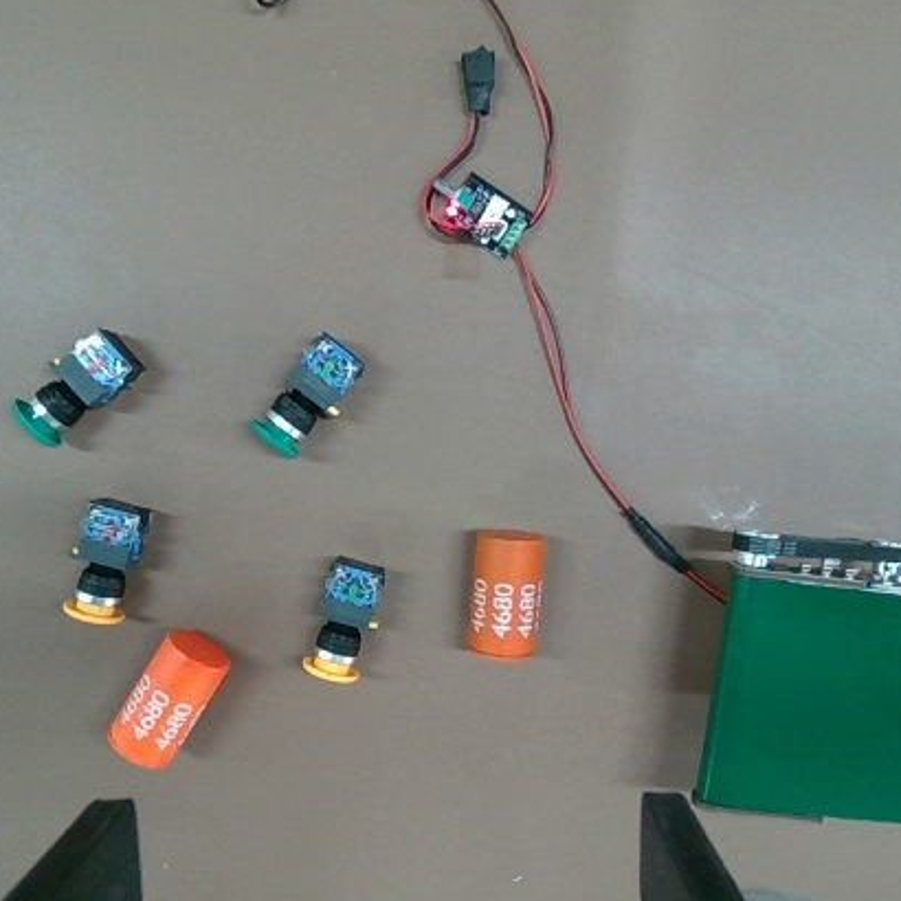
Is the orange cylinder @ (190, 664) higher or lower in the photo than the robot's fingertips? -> higher
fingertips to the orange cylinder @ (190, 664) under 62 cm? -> yep
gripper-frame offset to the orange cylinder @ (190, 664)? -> left 15.5 cm; down 8.0 cm; forward 37.1 cm
